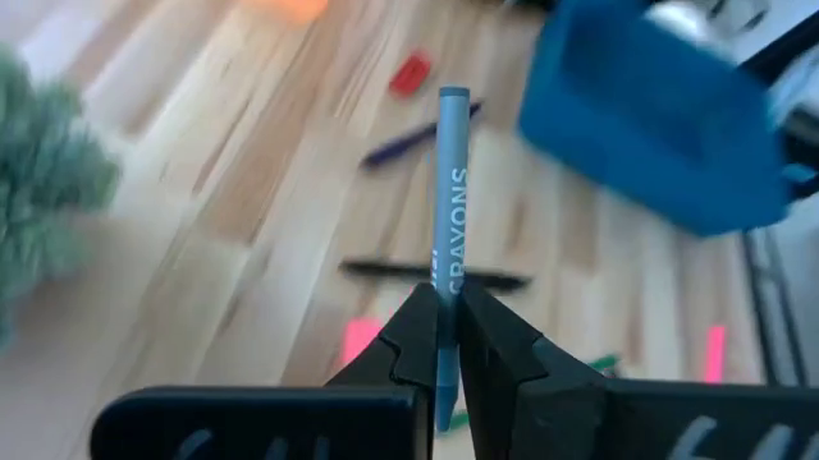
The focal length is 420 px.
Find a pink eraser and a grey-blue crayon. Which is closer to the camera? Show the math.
Pink eraser: pixel (362, 327), depth ≈ 26.8 cm
Grey-blue crayon: pixel (453, 120), depth ≈ 9.7 cm
Comparison: 9.7 < 26.8
Closer to the camera: grey-blue crayon
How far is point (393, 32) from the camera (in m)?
0.384
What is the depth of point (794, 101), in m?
0.459
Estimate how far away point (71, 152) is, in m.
0.156
